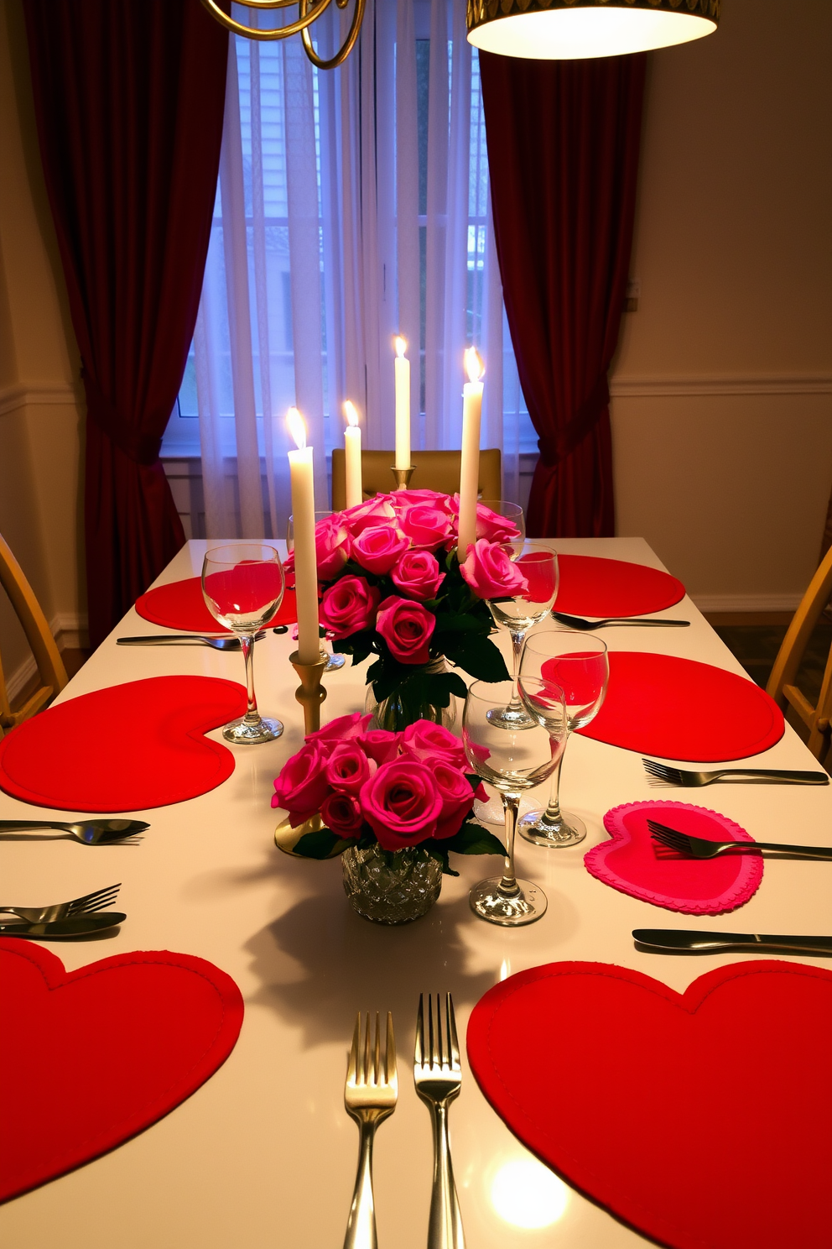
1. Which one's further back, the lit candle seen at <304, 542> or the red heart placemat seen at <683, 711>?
the red heart placemat
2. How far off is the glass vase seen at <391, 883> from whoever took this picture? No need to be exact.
1.2 m
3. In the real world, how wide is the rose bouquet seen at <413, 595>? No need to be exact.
0.2 m
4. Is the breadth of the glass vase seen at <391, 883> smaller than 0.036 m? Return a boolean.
false
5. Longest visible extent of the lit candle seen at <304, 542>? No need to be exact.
0.2 m
